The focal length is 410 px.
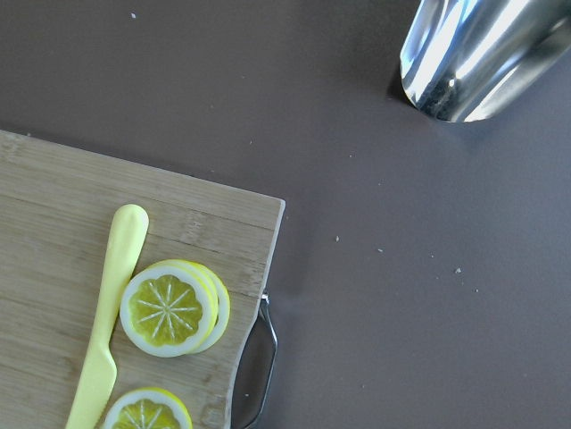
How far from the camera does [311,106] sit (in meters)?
0.276

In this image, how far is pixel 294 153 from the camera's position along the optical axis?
277 millimetres

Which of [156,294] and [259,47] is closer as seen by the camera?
[156,294]

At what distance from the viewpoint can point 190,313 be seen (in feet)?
0.836

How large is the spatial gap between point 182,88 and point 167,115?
21mm

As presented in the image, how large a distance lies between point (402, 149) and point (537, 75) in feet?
0.286

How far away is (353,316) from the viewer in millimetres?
277

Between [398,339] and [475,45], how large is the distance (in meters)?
0.190

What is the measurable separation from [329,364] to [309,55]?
0.207m

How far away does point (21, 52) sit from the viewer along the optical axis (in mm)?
290

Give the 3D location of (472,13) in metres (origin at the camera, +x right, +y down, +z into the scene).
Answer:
(0.110, -0.118, 0.244)

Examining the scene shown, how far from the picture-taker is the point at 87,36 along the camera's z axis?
0.940 feet

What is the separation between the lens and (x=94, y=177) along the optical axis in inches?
10.68

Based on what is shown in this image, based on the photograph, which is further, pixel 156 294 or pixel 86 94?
pixel 86 94

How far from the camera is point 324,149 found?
27.6 cm

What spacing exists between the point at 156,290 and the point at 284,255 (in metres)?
0.084

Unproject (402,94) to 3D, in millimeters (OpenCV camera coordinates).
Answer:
(76, -78, 271)

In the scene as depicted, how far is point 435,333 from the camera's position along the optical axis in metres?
0.273

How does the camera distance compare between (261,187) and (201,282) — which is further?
(261,187)

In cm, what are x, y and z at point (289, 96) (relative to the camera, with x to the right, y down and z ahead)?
(0.2, -7.8, 27.7)

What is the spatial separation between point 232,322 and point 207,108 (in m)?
0.143
